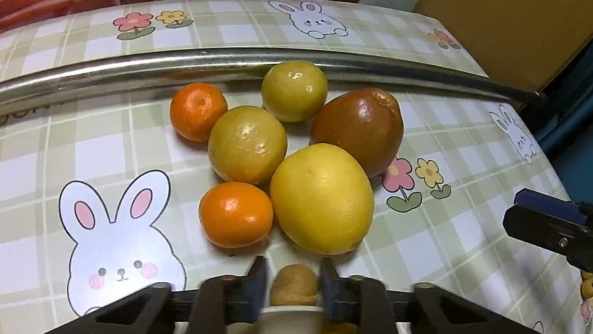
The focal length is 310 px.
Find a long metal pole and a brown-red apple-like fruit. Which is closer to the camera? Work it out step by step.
Long metal pole: pixel (214, 66), depth ≈ 20.4 cm
Brown-red apple-like fruit: pixel (358, 130), depth ≈ 17.7 cm
Comparison: 17.7 < 20.4
Answer: brown-red apple-like fruit
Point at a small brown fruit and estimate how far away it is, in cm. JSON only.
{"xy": [294, 286], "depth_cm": 14.2}
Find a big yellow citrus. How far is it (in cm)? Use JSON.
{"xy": [321, 199], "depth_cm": 15.2}
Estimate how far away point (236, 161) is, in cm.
16.5
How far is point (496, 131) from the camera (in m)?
0.327
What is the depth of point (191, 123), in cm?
17.8
